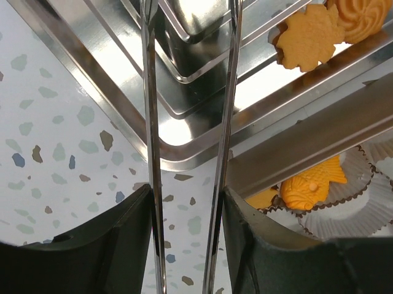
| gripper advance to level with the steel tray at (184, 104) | 0.082 m |
